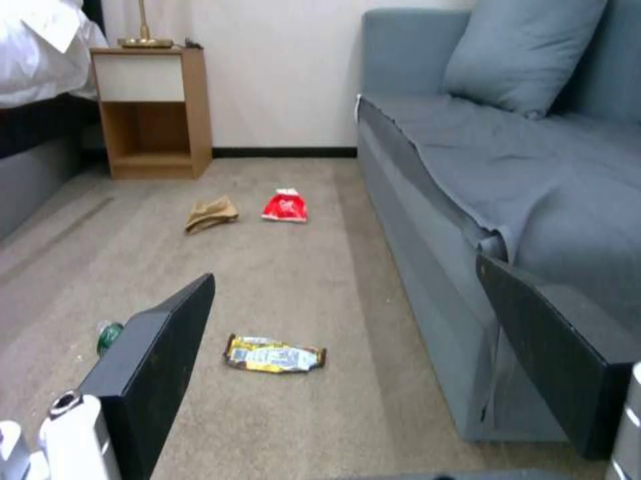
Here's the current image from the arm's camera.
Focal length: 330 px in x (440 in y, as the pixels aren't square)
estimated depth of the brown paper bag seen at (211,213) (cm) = 114.7
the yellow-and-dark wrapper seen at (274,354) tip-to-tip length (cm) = 20.8
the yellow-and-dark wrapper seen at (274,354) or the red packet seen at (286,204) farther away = red packet
